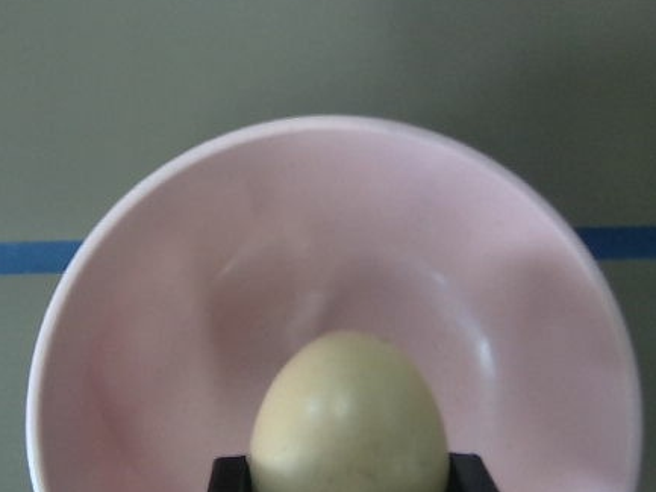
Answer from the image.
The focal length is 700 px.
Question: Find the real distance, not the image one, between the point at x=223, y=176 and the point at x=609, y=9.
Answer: about 5.2 in

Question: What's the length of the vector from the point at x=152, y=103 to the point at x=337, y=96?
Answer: about 2.2 in

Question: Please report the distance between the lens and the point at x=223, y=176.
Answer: about 6.4 in

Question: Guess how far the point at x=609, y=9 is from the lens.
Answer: about 8.4 in

